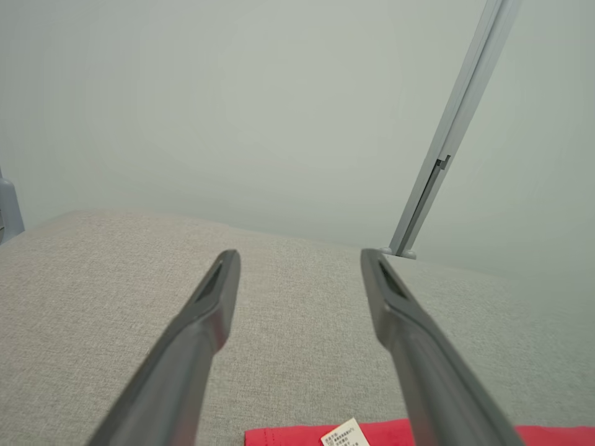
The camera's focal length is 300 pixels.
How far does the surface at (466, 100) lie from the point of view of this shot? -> ~64.5 cm.
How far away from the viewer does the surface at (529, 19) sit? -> ~57.7 cm.
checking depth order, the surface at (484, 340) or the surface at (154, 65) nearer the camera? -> The surface at (484, 340).
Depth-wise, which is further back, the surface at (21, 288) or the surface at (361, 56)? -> The surface at (361, 56).
